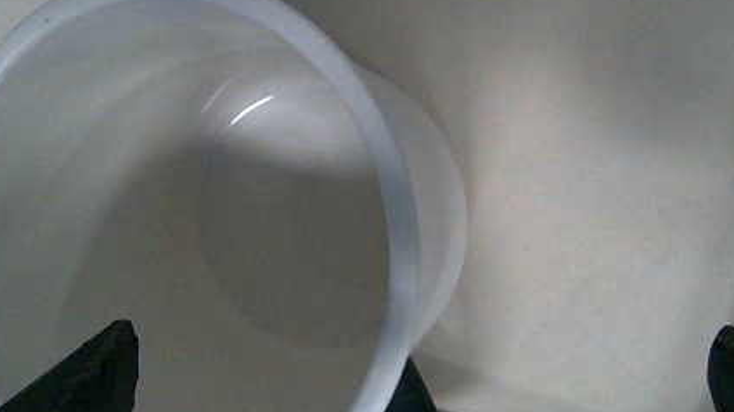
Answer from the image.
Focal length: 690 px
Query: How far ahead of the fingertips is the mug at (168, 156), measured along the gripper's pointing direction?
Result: around 9.1 centimeters
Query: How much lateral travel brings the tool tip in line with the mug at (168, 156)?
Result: left by 6.2 centimeters
